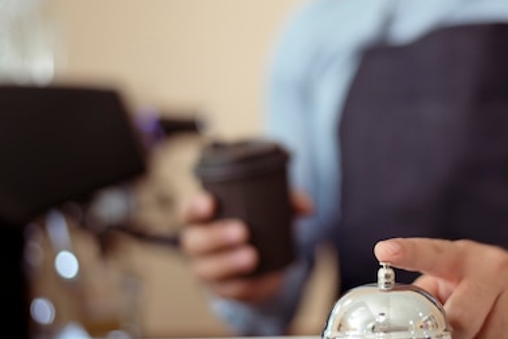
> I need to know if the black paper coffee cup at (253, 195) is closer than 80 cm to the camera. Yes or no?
No
